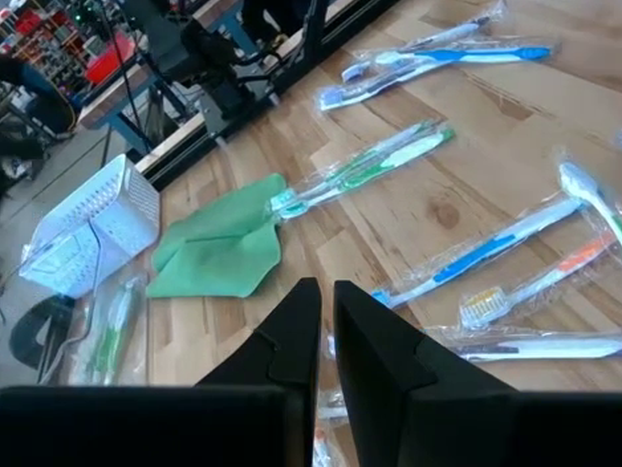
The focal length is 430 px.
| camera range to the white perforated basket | 55 cm |
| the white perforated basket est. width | 21 cm |
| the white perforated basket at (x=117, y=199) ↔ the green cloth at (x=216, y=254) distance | 18 cm |
